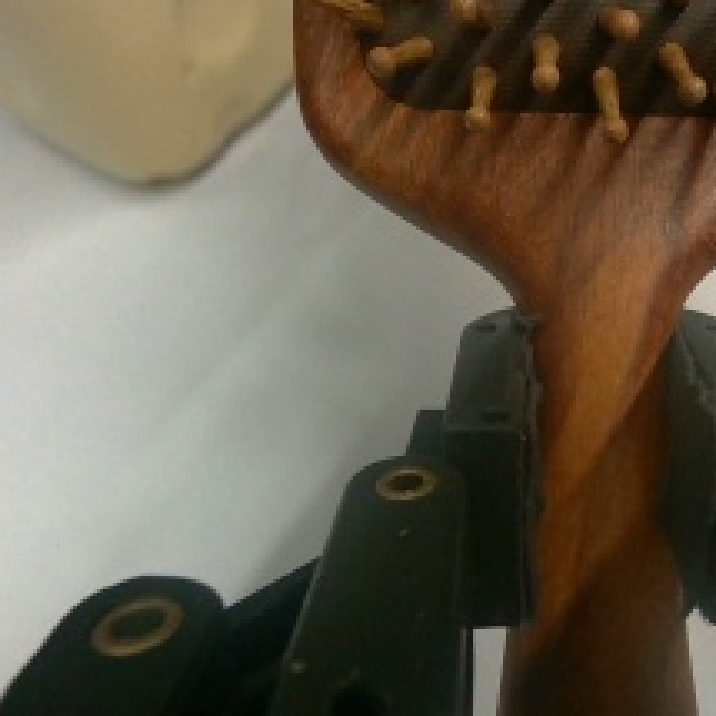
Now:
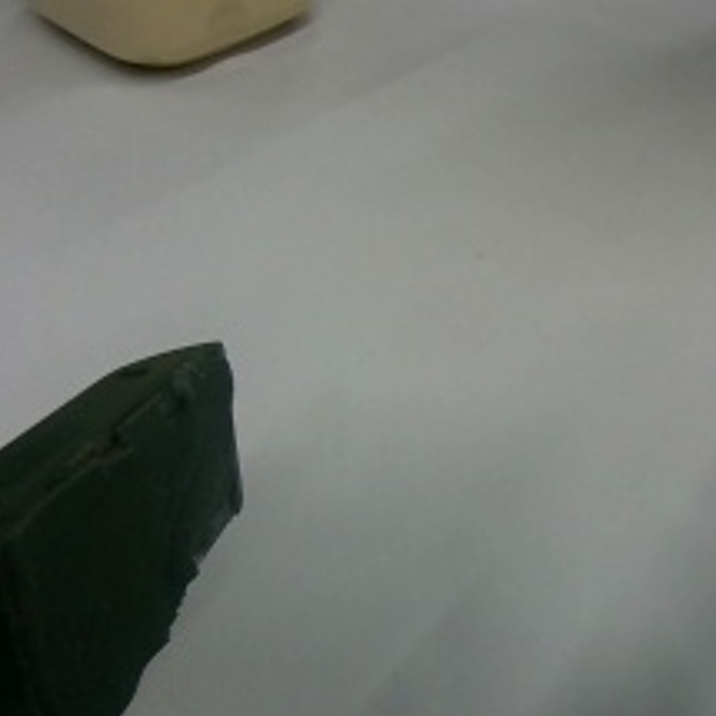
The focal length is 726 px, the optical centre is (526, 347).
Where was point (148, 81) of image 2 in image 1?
[160, 193]
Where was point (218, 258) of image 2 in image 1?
[290, 432]
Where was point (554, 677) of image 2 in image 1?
out of view
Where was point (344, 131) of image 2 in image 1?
[379, 232]
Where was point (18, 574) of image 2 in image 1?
on the gripper
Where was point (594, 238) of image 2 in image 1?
hidden
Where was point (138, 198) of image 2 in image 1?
[193, 365]
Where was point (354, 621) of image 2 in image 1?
out of view
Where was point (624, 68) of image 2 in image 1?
hidden
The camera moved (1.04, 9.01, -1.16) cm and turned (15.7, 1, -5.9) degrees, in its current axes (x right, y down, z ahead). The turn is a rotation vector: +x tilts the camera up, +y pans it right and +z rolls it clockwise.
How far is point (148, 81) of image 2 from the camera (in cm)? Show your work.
Match in image 1: (160, 193)
Lens distortion: small
With the camera's turn undone = (160, 193) rotated by (-15.7, -1, 5.9) degrees = (161, 357)
Shift in y = 357 − 81 = 276 px
Pixels from centre = 357 − 347 = 10 px
Depth = (focal length × move down − pixels from centre × move ahead) ÷ shift = (726 × 9.01 − 10 × (-1.16)) ÷ 276 = (6541.26 − (-11.6)) ÷ 276 = 6552.86 ÷ 276 = 23.7 cm
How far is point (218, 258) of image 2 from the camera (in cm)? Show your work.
Match in image 1: (290, 432)
Lens distortion: small
With the camera's turn undone = (290, 432) rotated by (-15.7, -1, 5.9) degrees = (240, 618)
Shift in y = 618 − 258 = 360 px
Pixels from centre = 618 − 347 = 271 px
Depth = (focal length × move down − pixels from centre × move ahead) ÷ shift = (726 × 9.01 − 271 × (-1.16)) ÷ 360 = (6541.26 − (-314.36)) ÷ 360 = 6855.62 ÷ 360 = 19.0 cm
